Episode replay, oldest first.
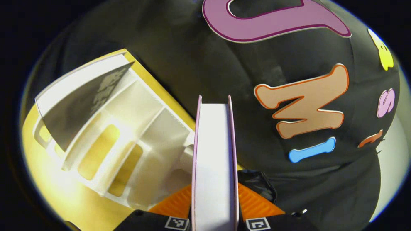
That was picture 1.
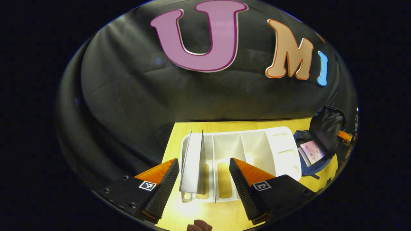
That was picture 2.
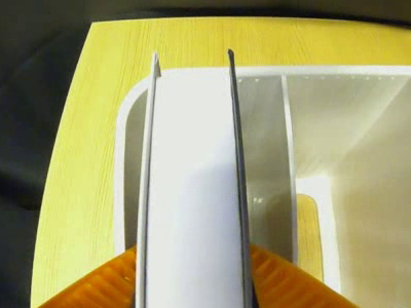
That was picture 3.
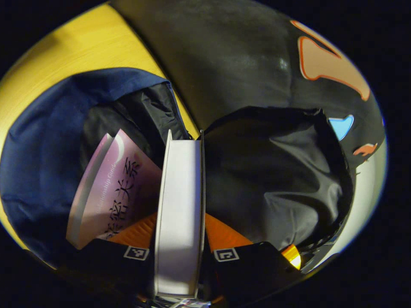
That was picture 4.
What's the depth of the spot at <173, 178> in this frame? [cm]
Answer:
Its depth is about 11.3 centimetres.
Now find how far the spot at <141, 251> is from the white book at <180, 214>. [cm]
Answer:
Around 4.5 centimetres, point to point.
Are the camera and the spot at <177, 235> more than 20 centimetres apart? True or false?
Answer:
False
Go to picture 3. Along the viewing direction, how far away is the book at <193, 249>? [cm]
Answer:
Somewhere near 10.6 centimetres.
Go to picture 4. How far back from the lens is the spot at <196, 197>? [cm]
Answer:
Maybe 10.5 centimetres.
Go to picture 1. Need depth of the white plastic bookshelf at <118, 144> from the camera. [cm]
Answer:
30.0 centimetres or so.
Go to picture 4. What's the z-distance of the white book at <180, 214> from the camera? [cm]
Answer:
Its depth is about 9.4 centimetres.
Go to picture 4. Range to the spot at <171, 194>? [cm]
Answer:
It's 10.4 centimetres away.
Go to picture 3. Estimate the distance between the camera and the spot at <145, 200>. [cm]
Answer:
11.6 centimetres or so.
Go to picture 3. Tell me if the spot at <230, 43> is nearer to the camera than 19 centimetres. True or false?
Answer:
False
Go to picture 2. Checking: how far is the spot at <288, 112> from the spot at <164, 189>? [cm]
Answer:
Approximately 66.4 centimetres.
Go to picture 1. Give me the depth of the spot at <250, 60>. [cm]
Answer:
Roughly 29.7 centimetres from the viewpoint.
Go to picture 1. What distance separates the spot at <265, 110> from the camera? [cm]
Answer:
Roughly 39.7 centimetres.
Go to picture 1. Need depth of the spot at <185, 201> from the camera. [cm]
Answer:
The depth is 8.8 centimetres.
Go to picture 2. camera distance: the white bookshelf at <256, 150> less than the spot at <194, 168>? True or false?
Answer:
False
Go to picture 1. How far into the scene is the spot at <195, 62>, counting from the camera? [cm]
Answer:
The depth is 35.3 centimetres.
